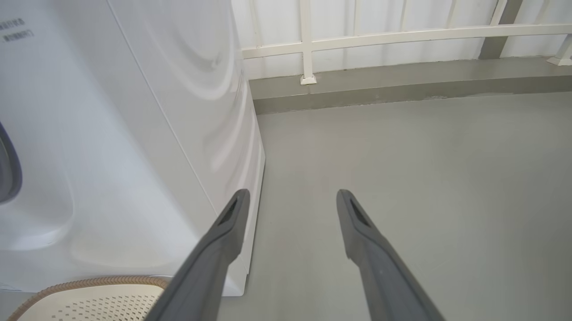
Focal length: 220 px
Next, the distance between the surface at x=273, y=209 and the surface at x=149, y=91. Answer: Around 45.2 centimetres.
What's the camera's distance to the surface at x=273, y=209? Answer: Around 59.3 centimetres.
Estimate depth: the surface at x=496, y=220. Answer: Around 48.4 centimetres.
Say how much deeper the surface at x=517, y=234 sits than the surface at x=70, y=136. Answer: Around 28.4 centimetres.
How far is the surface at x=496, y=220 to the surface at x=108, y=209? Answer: Around 72.5 centimetres.
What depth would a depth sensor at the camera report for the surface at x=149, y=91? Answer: Around 19.5 centimetres.
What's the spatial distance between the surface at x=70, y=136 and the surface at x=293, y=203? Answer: Around 49.3 centimetres.
